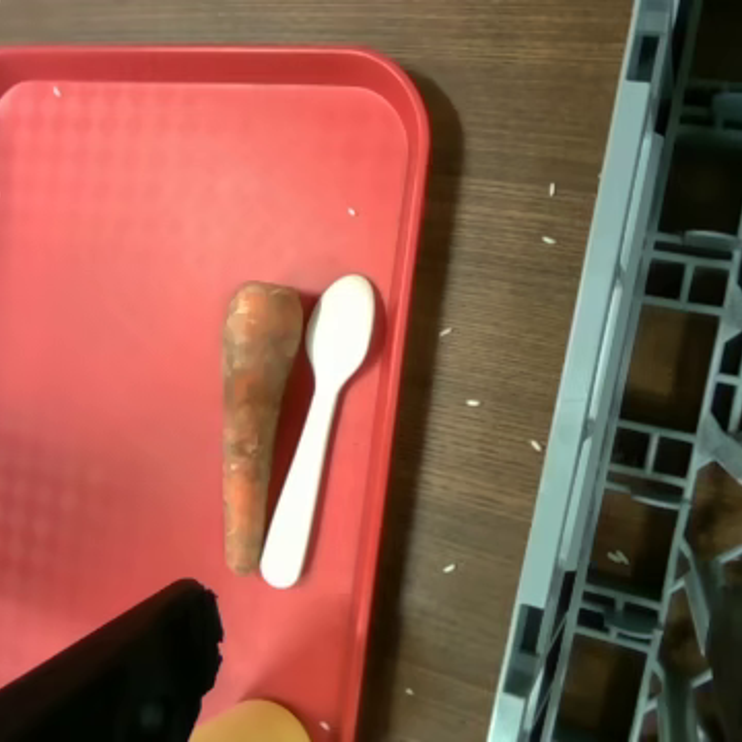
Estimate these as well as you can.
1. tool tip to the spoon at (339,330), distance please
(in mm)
241 millimeters
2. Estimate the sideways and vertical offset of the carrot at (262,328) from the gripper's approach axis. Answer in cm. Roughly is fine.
9 centimeters to the left and 4 centimeters down
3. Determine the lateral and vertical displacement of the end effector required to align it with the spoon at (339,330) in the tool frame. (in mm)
60 millimeters to the left and 46 millimeters down
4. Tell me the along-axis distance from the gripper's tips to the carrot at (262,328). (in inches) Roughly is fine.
8 inches
